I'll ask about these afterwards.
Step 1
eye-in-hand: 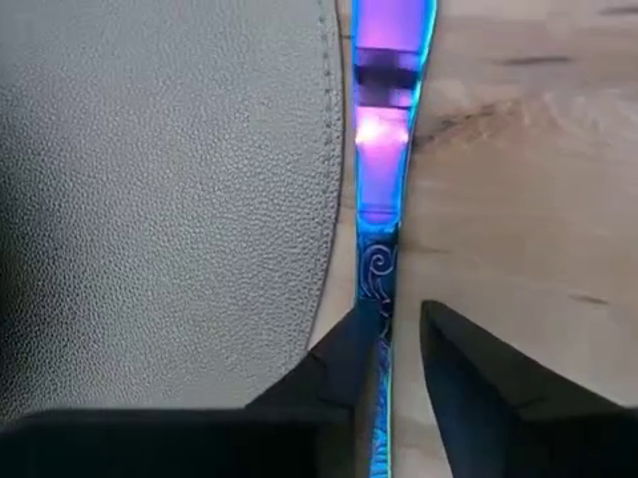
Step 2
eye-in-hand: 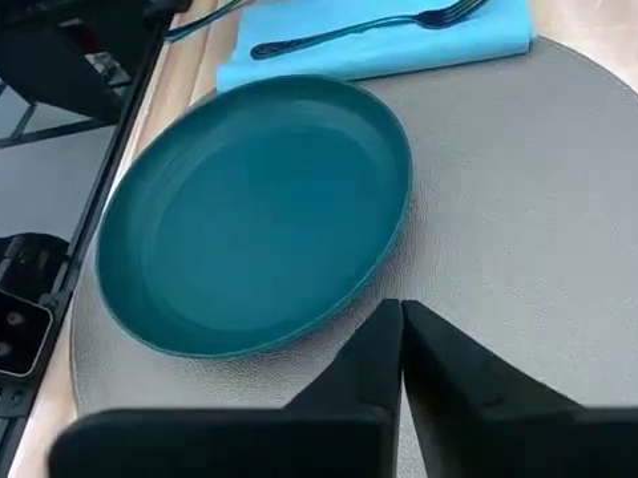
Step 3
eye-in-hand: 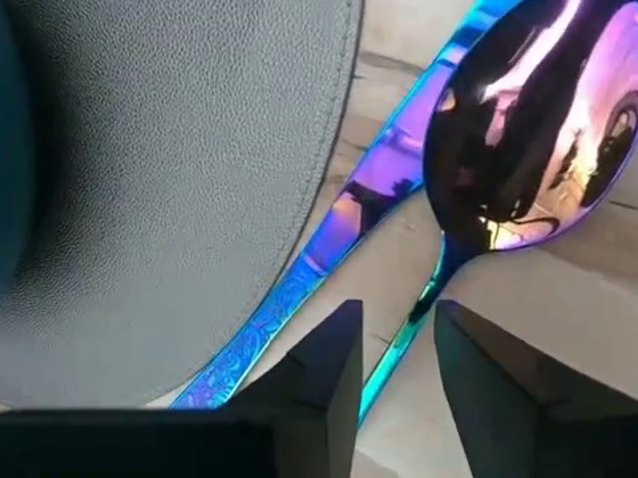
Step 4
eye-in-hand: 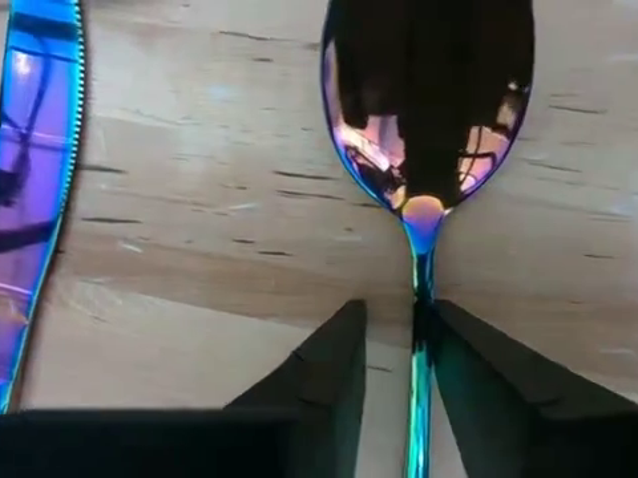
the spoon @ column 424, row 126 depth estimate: 8 centimeters.
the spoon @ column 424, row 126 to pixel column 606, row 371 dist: 8 centimeters.
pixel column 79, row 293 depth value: 11 centimeters.
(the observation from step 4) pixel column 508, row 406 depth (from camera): 6 centimeters.
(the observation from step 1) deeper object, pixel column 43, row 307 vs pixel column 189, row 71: Pixel column 43, row 307.
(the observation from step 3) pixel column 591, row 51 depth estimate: 8 centimeters.
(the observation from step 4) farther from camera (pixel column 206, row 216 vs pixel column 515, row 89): Pixel column 206, row 216.
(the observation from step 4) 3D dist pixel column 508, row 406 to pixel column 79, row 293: 10 centimeters.
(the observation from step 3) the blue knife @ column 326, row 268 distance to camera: 13 centimeters.
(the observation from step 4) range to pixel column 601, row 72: 9 centimeters.
